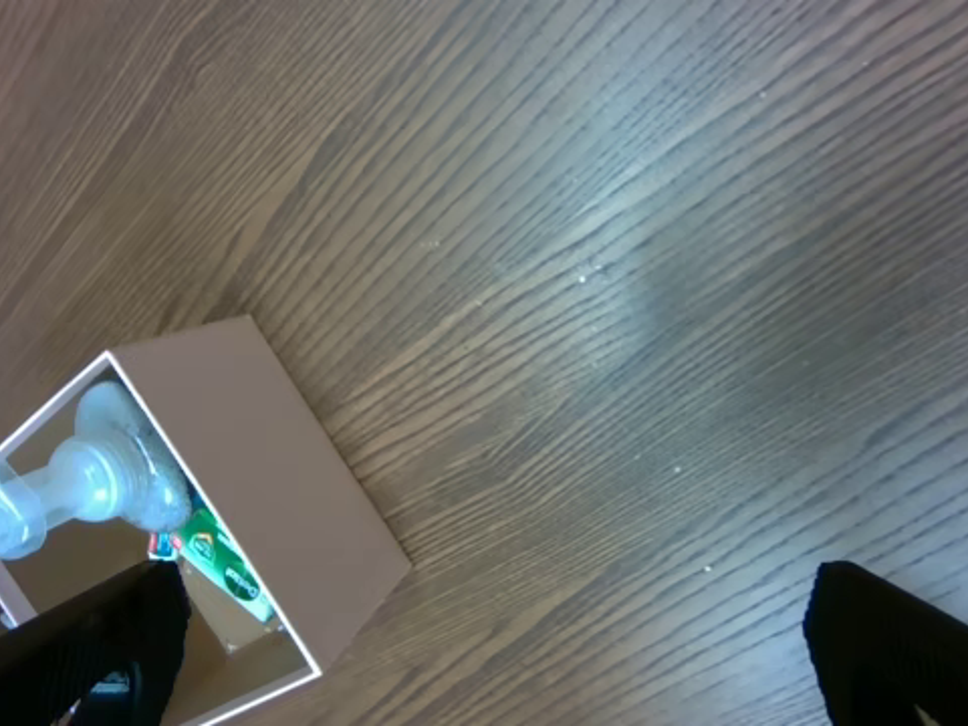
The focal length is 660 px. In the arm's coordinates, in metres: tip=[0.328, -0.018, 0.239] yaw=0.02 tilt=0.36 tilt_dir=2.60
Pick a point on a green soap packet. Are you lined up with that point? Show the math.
Green soap packet: at (206, 547)
Spot straight below the gripper: (640, 315)
Error right in the picture ≈ -0.260 m
Error up in the picture ≈ -0.161 m
Picture right, in the arm's axes = (cos(yaw), sin(yaw)) = (cos(0.02), sin(0.02)) = (1.000, 0.020)
Picture up, in the arm's axes = (-sin(yaw), cos(yaw)) = (-0.020, 1.000)
Move = error right * picture right + error up * picture up = -0.260 * (1.000, 0.020) + (-0.161) * (-0.020, 1.000) = (-0.257, -0.166) m
Target = tip + move = (0.328, -0.018) + (-0.257, -0.166) = (0.071, -0.184) m
Length of the move = sqrt((-0.257)^2 + (-0.166)^2) = 0.306 m
Lined up (within 0.02 m)? 0.306 >= 0.02, so no
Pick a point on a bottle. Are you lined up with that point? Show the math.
Bottle: at (113, 476)
Spot straight below the gripper: (640, 315)
Error right in the picture ≈ -0.224 m
Error up in the picture ≈ -0.069 m
Picture right, in the arm's axes = (cos(yaw), sin(yaw)) = (cos(0.02), sin(0.02)) = (1.000, 0.020)
Picture up, in the arm's axes = (-sin(yaw), cos(yaw)) = (-0.020, 1.000)
Move = error right * picture right + error up * picture up = -0.224 * (1.000, 0.020) + (-0.069) * (-0.020, 1.000) = (-0.223, -0.073) m
Target = tip + move = (0.328, -0.018) + (-0.223, -0.073) = (0.105, -0.091) m
Length of the move = sqrt((-0.223)^2 + (-0.073)^2) = 0.235 m
Lined up (within 0.02 m)? 0.235 >= 0.02, so no
